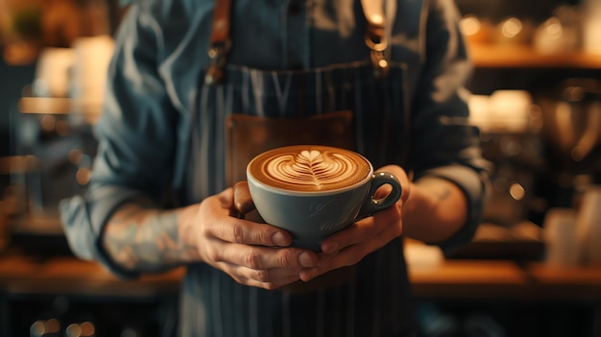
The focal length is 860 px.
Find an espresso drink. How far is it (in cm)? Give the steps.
Pixel: (310, 168)
Endpoints: (249, 168), (371, 169)
Size in pixels = √((371 − 249)² + (169 − 168)²) = 122 px
True size ≈ 10.7 cm
Distance from the camera = focal length × true size / size in pixels = 860 × 10.7 / 122 = 75.4 cm
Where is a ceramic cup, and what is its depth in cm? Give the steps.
Pixel: (316, 189)
Endpoints: (249, 187), (400, 193)
Size in pixels = √((400 − 249)² + (193 − 187)²) = 151 px
True size ≈ 13.3 cm
Distance from the camera = focal length × true size / size in pixels = 860 × 13.3 / 151 = 75.7 cm
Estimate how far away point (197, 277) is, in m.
1.081
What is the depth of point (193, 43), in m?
1.008
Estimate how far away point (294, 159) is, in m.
0.761
